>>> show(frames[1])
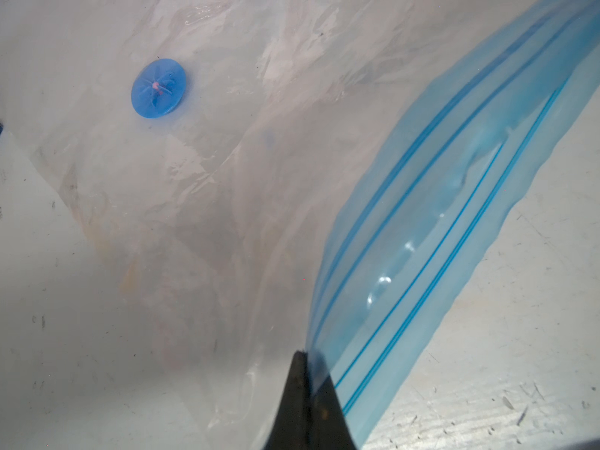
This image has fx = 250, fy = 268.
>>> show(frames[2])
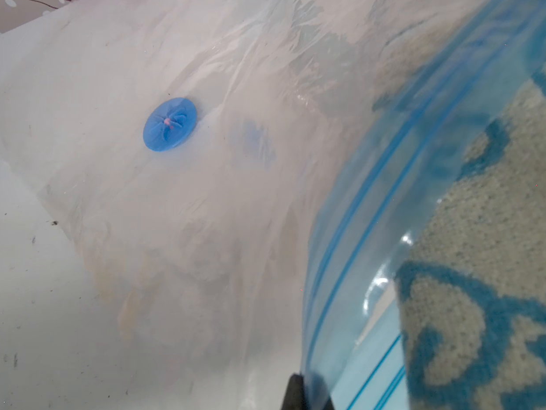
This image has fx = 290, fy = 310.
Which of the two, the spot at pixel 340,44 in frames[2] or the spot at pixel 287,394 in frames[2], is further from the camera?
The spot at pixel 340,44 in frames[2].
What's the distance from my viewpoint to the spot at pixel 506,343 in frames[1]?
14.5 cm.
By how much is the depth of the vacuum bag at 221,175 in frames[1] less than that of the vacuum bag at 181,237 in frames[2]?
5.0 cm.
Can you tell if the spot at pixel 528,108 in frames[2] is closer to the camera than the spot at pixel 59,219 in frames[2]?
Yep.
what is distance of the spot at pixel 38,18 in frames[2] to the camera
39.9 cm.
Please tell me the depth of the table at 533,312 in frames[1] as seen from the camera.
14.5 cm.
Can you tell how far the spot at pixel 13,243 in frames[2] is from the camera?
30.1 cm.
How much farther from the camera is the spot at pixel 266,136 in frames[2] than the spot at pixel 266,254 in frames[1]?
7.5 cm.
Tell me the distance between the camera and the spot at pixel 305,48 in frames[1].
20.6 cm.
